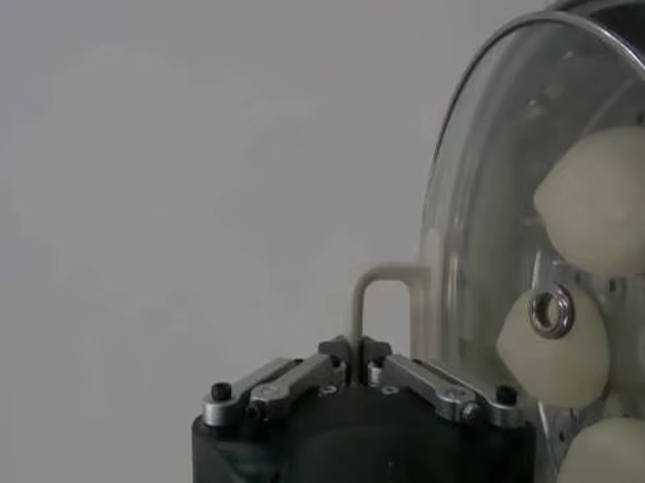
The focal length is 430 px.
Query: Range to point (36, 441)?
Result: around 0.490m
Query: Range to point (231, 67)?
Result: around 0.577m
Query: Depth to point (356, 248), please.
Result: around 0.541m
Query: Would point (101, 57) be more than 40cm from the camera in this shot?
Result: yes
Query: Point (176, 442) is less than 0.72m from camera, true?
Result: yes
